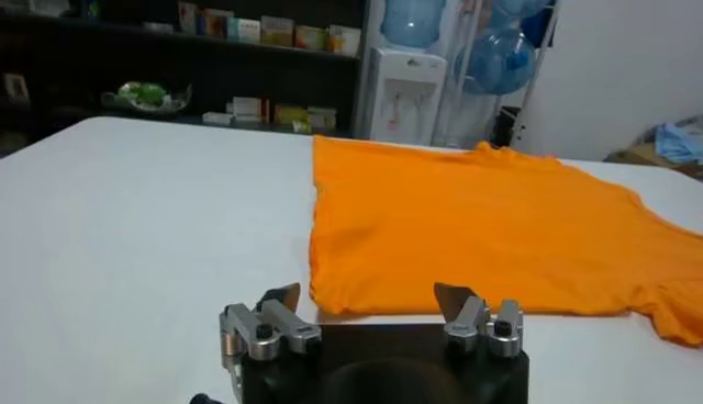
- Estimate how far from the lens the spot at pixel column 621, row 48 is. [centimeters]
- 194.4 centimeters
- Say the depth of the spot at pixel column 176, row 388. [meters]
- 0.234 meters
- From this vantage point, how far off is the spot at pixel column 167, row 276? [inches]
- 12.7 inches
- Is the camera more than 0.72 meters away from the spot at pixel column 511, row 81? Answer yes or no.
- yes
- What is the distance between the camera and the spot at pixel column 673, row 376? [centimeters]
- 28.6 centimeters
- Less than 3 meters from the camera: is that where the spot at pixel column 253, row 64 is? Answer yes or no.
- yes
